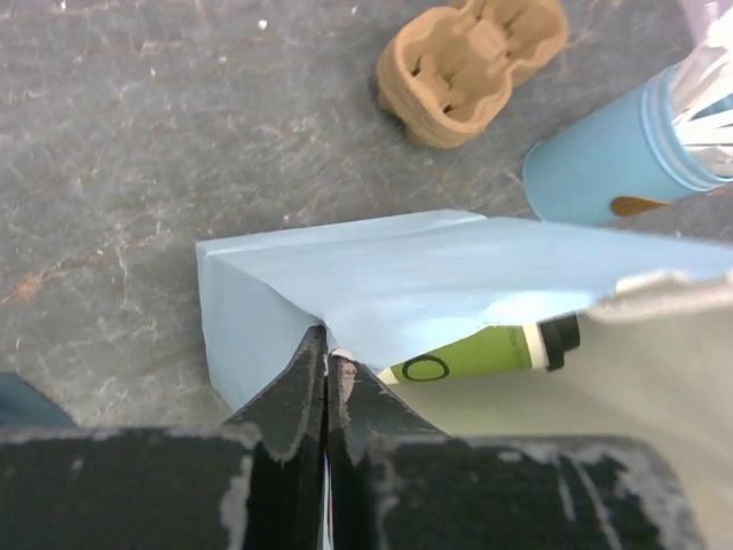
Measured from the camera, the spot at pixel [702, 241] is 64.4 cm away.
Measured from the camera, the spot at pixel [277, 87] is 42.8 cm away.
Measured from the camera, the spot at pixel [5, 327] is 30.8 cm away.
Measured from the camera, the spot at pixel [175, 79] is 39.0 cm away.
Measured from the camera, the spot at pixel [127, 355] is 33.6 cm away.
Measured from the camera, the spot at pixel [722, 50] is 34.6 cm away.
